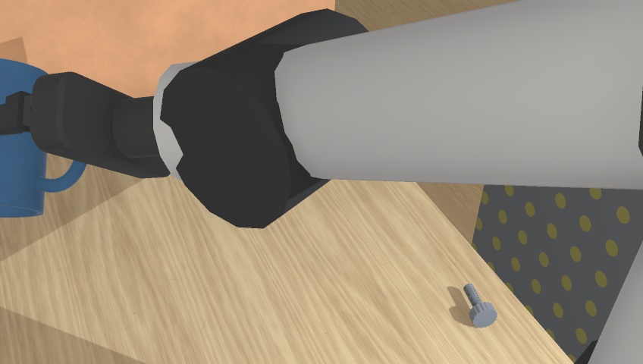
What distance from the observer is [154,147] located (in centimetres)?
51.5

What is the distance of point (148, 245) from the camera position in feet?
2.111

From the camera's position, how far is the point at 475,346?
0.571m

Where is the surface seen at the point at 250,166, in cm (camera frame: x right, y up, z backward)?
(-4.0, 0.9, -45.0)

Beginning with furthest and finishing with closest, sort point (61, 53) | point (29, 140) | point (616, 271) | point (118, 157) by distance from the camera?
point (616, 271) → point (61, 53) → point (29, 140) → point (118, 157)

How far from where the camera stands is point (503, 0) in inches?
111.19

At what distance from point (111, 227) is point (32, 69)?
0.153 meters

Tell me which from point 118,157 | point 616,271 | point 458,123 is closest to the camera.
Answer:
point 458,123

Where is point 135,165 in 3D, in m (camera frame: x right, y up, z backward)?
(-0.129, 0.011, -0.548)

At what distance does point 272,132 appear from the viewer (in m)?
0.426

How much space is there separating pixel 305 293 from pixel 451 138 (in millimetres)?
304

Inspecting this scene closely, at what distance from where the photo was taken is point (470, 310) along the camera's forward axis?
0.584m

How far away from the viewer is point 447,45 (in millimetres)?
330

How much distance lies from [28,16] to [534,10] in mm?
565

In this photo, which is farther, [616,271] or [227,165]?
[616,271]

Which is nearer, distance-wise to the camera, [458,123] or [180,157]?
[458,123]

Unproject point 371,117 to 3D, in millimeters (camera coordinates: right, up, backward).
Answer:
(23, 30, -366)

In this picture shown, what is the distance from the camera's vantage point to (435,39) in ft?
1.115

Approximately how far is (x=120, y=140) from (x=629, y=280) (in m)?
0.337

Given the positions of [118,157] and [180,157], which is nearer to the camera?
[180,157]

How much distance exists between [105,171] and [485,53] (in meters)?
0.491

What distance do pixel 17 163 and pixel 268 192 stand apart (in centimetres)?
20.9

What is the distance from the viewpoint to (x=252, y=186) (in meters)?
0.458
